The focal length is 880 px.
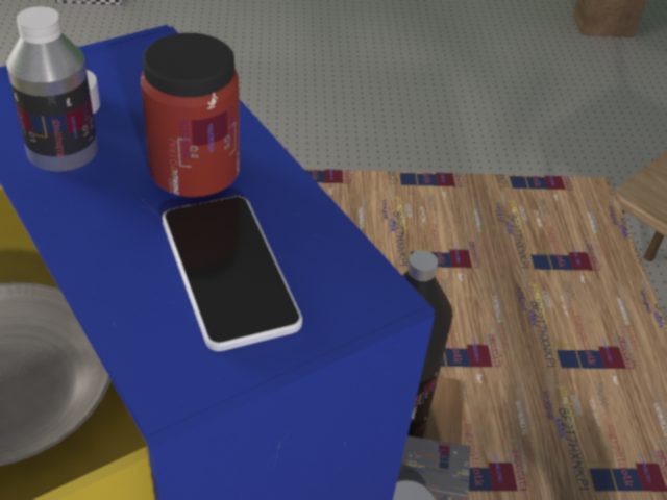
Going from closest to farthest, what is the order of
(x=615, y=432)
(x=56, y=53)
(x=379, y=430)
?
(x=56, y=53)
(x=379, y=430)
(x=615, y=432)

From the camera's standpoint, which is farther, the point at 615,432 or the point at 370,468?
the point at 615,432

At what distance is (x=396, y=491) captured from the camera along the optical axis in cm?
94.6

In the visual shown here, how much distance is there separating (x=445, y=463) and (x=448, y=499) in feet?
0.133

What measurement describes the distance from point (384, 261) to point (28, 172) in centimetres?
29.6

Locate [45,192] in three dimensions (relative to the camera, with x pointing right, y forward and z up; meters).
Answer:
(-0.227, 0.696, 0.046)

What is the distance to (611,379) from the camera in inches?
48.39

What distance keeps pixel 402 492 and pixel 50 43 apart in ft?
1.902

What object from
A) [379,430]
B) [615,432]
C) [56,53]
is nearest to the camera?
[56,53]

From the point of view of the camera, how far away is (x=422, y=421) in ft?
3.554

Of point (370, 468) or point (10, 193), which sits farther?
point (370, 468)

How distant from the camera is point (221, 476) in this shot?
1.992 ft

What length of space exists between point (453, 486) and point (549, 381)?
0.299m

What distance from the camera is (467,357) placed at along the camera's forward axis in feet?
4.067

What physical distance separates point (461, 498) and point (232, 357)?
0.487 m

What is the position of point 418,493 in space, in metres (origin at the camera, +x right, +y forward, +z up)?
(0.091, 0.946, -0.261)

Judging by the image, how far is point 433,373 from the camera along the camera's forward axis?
1.013m

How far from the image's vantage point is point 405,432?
733 millimetres

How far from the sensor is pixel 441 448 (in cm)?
101.8

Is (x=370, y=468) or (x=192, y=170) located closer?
(x=192, y=170)

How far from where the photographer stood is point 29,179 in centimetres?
70.5

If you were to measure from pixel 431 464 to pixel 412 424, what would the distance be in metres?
0.077

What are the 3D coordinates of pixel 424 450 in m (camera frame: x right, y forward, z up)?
(0.105, 1.014, -0.230)
